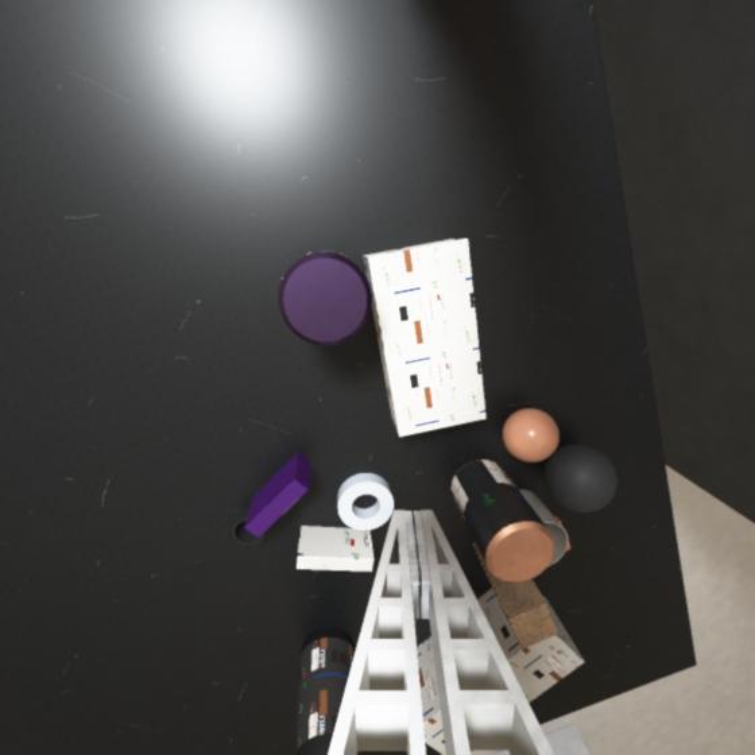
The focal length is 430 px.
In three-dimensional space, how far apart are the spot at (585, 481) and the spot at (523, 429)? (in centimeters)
roughly 8 centimeters
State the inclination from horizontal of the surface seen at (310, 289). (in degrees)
roughly 0°
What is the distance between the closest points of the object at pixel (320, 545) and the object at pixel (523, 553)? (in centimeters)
roughly 11 centimeters
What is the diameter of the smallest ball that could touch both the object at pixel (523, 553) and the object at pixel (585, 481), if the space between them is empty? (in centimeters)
roughly 3 centimeters
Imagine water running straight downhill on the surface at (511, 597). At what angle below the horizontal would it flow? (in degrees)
roughly 90°
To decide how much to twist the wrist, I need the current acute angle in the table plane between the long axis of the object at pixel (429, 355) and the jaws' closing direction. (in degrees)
roughly 81°
